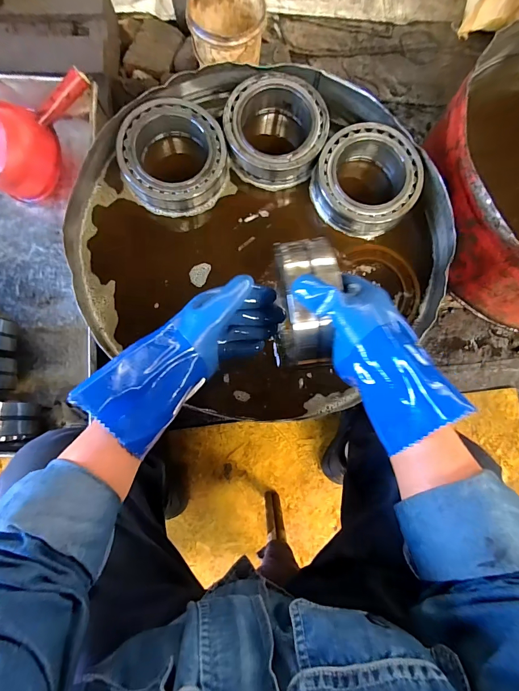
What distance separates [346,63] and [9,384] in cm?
111.9

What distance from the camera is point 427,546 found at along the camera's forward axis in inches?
11.90

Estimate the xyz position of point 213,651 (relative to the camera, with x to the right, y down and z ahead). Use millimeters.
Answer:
(-32, 213, 237)

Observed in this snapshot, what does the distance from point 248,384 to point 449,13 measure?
1.17 m

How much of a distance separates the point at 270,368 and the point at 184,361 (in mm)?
196

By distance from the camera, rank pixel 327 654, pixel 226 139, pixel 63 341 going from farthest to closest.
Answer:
pixel 63 341, pixel 226 139, pixel 327 654

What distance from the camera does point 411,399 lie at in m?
0.31

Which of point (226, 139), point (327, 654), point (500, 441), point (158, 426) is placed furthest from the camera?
point (500, 441)

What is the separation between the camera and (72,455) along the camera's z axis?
0.32 metres

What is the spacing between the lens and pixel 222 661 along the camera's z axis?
23.3cm

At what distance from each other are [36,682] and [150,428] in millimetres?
182

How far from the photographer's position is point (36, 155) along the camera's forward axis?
24.62 inches

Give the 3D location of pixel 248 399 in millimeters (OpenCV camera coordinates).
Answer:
(-17, 81, 514)

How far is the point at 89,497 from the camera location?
0.30 metres

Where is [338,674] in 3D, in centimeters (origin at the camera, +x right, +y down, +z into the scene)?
(5.0, 20.7, 21.4)

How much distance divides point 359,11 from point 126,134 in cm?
86.3

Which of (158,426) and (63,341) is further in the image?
(63,341)

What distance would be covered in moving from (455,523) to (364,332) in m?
0.18

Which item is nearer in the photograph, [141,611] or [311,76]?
[141,611]

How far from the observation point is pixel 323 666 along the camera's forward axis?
22.0 cm

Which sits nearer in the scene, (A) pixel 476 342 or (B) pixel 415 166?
(B) pixel 415 166

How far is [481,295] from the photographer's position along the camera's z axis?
62.9 cm

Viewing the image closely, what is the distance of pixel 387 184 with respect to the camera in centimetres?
58.3
